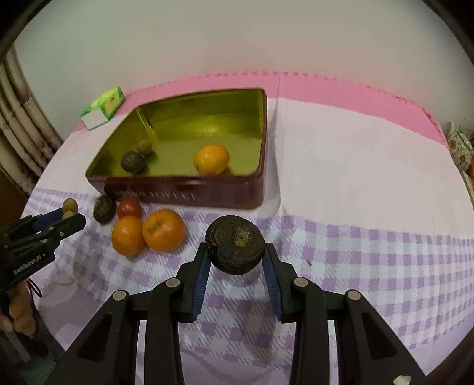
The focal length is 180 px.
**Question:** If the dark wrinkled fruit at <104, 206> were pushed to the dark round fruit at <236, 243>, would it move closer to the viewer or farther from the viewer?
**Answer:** closer

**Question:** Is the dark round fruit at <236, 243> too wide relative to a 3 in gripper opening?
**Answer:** no

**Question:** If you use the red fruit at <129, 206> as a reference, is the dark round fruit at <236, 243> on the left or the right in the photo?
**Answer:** right

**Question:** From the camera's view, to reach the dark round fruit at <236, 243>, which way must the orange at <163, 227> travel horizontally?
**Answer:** right

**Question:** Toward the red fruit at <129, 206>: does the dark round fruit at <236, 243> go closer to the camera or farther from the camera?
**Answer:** farther

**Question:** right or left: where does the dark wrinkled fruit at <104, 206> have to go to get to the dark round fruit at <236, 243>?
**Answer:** right

